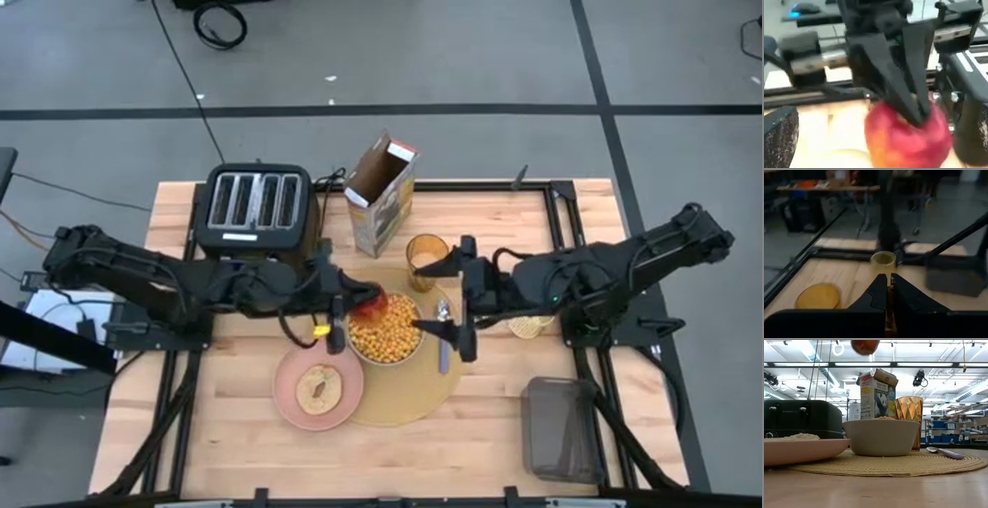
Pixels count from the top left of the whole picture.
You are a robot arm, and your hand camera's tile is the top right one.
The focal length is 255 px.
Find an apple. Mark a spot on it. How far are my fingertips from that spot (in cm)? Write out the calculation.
Where the fingertips would meet: pixel (891, 110), depth ≈ 10.9 cm
Apple: pixel (909, 140), depth ≈ 18.8 cm
Forward = object depth - fingertip depth = 18.8 - 10.9 = 7.9 cm
Right of the fingertips ≈ 2.1 cm
Down from the fingertips ≈ 3.6 cm
Total distance = sqrt(forward^2 + right^2 + down^2) = sqrt(7.9^2 + 2.1^2 + 3.6^2) = 8.9 cm
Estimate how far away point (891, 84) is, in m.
0.191
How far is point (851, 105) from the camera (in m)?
0.683
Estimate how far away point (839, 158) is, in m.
0.536
